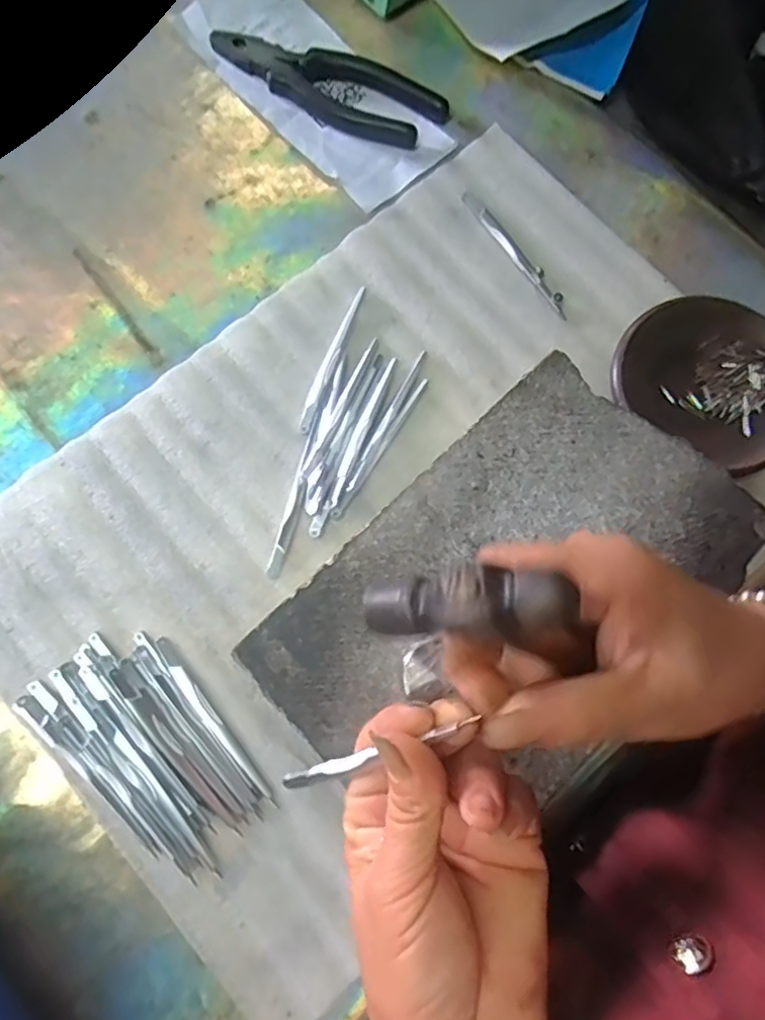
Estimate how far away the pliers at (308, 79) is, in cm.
42.3
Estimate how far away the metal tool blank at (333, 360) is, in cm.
38.1
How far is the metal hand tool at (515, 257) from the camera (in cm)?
40.3
